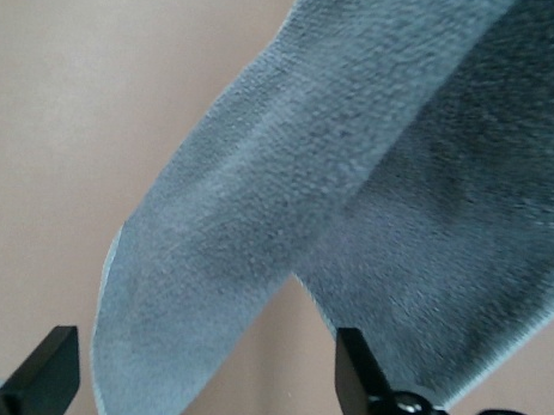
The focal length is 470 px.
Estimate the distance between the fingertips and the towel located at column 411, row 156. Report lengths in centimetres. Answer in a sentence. The distance from the fingertips to the towel is 11.6cm.
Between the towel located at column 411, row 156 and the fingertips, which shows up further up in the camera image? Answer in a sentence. In the camera image, the towel located at column 411, row 156 appears further up.
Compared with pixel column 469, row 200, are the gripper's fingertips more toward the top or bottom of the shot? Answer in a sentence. The gripper's fingertips are nearer the bottom of the shot than pixel column 469, row 200.
